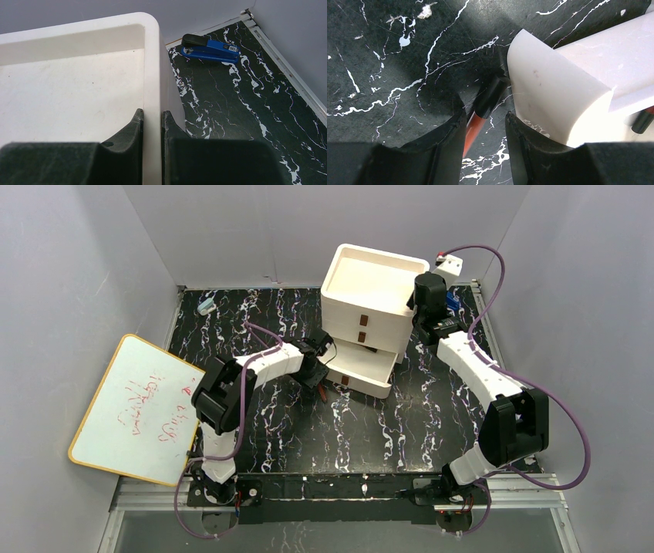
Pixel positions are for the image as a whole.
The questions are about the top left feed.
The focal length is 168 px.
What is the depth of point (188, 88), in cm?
43.5
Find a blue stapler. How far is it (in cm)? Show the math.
Position in the image: (210, 48)
Endpoints: (181, 44), (239, 52)
Apparent span = √((239 - 181)² + (52 - 44)²) = 59 px
Real span ≈ 14.7 cm
Distance = focal length · real span / apparent span = 168 · 14.7 / 59 = 41.9 cm
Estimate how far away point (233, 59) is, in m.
0.437
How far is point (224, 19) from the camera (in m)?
0.499
